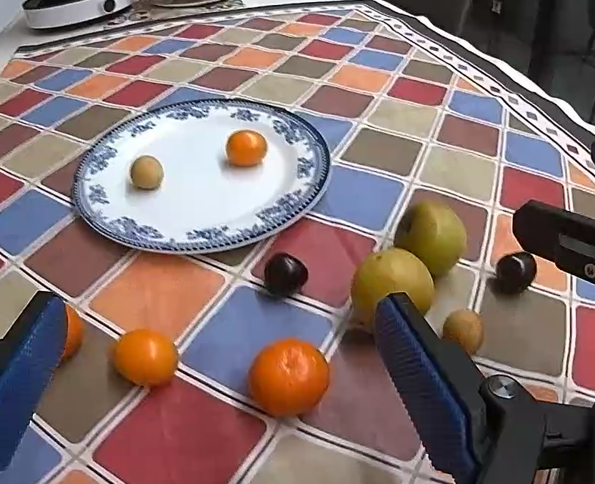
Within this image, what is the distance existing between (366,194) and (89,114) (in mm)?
324

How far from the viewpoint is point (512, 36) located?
1.518 m

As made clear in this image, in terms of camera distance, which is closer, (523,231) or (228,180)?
(523,231)

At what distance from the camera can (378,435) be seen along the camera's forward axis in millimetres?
211

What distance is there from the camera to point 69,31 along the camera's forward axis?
2.307 feet

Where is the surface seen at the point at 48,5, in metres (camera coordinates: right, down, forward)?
(-0.475, -0.456, 0.663)

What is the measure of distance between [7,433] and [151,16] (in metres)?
0.855

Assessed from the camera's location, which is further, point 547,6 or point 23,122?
point 547,6

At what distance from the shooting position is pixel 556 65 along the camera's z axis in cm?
131.1

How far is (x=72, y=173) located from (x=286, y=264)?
23.2cm

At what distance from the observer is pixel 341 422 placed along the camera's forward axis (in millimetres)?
217

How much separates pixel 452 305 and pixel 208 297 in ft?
0.514

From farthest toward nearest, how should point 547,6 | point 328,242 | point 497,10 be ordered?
point 497,10, point 547,6, point 328,242

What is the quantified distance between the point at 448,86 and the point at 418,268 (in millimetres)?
367

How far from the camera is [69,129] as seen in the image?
1.381ft

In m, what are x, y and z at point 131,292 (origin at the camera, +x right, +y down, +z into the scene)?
(-0.107, 0.035, 0.271)

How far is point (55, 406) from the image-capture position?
0.207 meters

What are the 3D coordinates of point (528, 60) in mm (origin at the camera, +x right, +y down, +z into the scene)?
(939, -658, 1453)

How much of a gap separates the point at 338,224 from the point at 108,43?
0.559m

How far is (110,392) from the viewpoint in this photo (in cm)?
21.9

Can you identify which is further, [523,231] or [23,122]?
[23,122]

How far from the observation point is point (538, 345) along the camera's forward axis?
9.74 inches

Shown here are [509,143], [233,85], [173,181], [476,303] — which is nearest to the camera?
[476,303]
